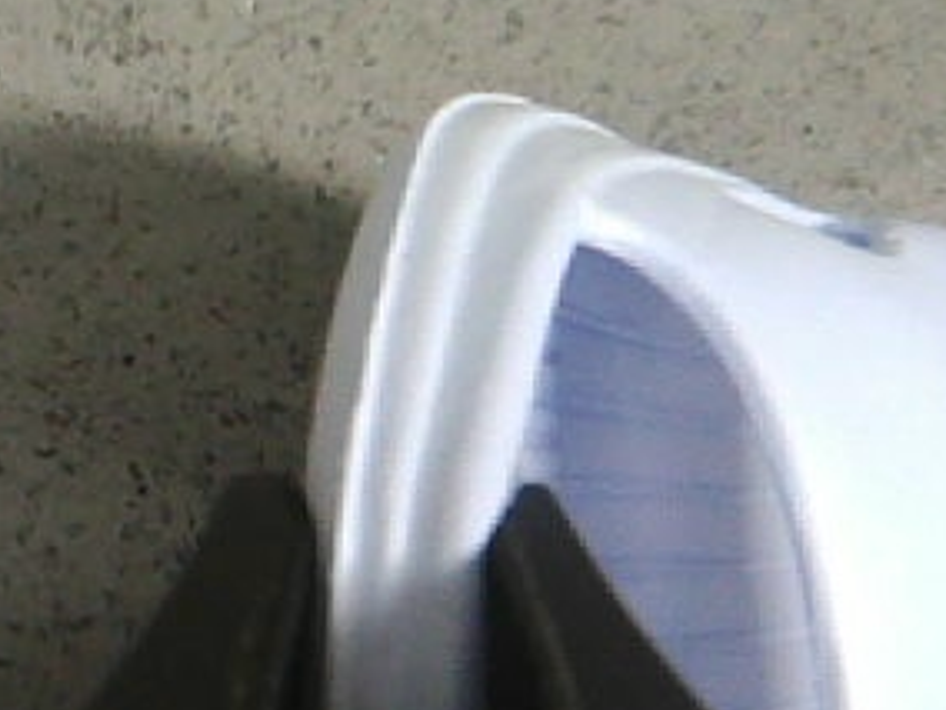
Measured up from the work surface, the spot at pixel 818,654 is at 11.0 centimeters.
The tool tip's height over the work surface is 9.9 centimeters.
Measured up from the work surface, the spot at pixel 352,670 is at 11.1 centimeters.
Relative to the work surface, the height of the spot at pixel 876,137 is 0.0 centimeters.
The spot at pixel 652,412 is 9.7 centimeters above the work surface.
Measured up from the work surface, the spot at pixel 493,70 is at 0.0 centimeters.
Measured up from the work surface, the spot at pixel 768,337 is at 11.1 centimeters.
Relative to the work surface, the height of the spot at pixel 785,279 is 11.1 centimeters.
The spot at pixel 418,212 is 10.4 centimeters above the work surface.
